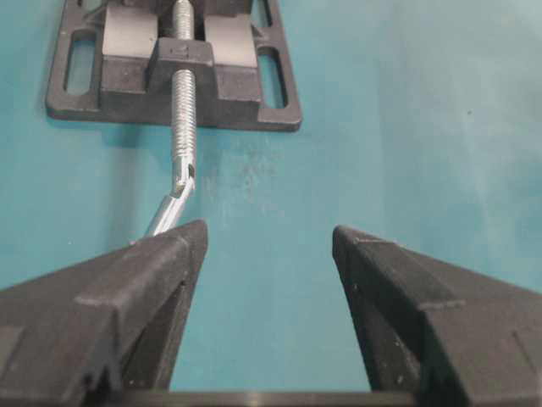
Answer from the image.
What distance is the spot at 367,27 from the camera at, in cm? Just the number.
43.3
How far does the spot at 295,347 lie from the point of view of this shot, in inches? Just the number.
10.4
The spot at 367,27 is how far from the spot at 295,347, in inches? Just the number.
11.0
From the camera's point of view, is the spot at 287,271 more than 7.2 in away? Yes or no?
Yes
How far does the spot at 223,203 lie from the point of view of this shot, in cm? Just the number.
30.7
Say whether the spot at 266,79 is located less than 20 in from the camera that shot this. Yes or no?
Yes
